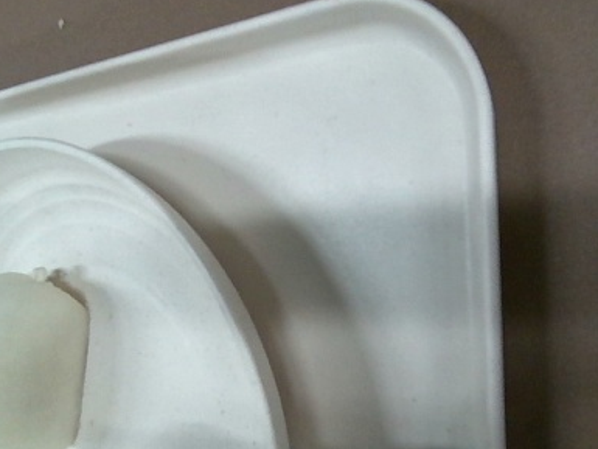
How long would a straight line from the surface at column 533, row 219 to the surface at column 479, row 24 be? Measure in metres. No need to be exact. 0.05 meters.
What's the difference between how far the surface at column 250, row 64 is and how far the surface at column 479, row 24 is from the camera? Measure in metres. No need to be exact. 0.03 meters.
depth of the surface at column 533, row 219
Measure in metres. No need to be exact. 0.13 meters.
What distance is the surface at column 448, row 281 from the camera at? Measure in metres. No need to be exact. 0.14 meters.
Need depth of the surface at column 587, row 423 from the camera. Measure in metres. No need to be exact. 0.13 meters.
